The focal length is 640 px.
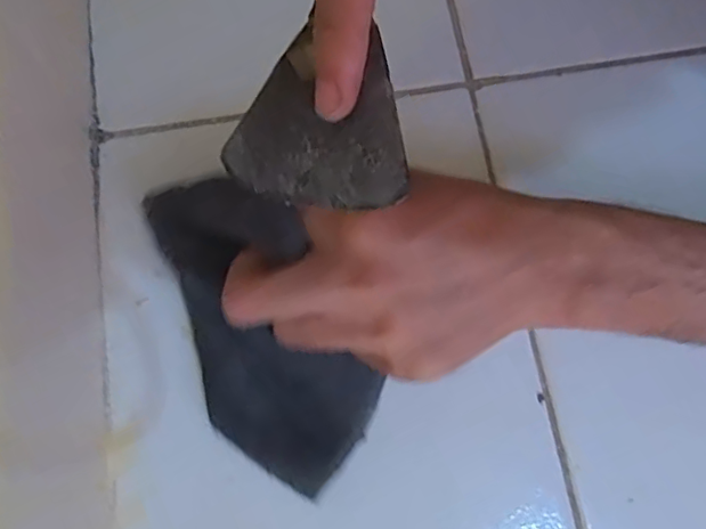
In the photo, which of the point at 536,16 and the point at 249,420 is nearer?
the point at 249,420

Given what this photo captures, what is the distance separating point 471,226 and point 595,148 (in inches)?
4.87

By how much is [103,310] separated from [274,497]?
0.374 ft

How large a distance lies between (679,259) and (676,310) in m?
0.021

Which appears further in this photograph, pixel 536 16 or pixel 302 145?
pixel 536 16

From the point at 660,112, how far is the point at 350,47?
23.3 centimetres

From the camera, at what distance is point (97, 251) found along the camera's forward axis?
0.299 metres

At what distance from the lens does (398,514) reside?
0.279 meters

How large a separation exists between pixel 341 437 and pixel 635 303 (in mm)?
133

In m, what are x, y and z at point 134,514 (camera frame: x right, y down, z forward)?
(-0.093, 0.107, 0.270)

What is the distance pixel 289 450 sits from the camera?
0.900ft

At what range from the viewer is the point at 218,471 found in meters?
0.281

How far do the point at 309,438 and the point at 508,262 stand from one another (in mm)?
112

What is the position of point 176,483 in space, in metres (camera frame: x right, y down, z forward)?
(-0.077, 0.096, 0.277)

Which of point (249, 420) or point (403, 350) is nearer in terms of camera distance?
point (403, 350)

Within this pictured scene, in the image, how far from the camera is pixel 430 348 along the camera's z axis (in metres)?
0.250

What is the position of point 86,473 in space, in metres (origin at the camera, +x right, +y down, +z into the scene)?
(-0.114, 0.089, 0.270)

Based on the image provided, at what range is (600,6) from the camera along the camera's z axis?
1.320ft

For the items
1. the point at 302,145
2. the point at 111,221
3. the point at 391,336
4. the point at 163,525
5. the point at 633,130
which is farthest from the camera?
the point at 633,130

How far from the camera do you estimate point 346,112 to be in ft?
0.579

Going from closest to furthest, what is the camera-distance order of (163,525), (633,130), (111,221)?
(163,525) < (111,221) < (633,130)

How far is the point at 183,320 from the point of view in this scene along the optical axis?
0.293 metres

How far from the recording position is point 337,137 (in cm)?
18.1
